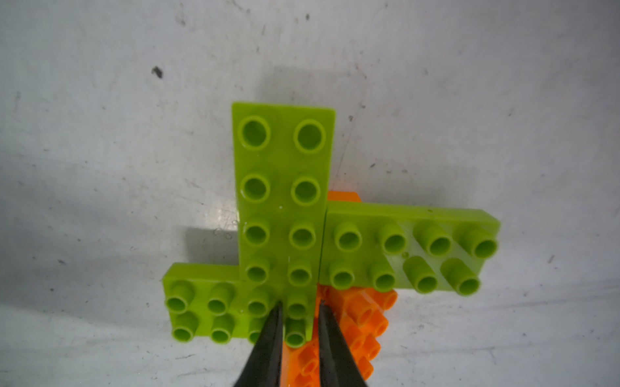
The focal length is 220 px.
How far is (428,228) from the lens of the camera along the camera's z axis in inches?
3.21

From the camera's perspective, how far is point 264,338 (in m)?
0.07

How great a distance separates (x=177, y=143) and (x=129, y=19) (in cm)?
4.0

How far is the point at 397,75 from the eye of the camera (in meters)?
0.08

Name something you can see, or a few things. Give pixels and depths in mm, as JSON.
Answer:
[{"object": "green brick", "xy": [213, 303], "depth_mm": 93}, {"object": "orange stepped stem", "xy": [363, 324], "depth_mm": 96}]

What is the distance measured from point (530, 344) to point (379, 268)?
0.13 m

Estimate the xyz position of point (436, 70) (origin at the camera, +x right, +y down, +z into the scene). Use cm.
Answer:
(4.7, -4.2, 8.3)

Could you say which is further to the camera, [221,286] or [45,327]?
[45,327]

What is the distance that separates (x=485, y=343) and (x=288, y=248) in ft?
0.46

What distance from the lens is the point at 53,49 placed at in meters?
0.07

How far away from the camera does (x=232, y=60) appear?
78 millimetres

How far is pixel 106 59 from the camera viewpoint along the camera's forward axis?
0.249 feet

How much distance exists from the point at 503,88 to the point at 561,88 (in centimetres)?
2.3

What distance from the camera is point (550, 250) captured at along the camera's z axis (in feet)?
0.37

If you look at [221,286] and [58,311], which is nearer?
[221,286]

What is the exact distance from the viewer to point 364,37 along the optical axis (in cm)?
7.8

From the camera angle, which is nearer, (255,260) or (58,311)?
(255,260)

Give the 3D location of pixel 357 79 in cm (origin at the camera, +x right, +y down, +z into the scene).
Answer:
(1.8, -3.9, 8.3)
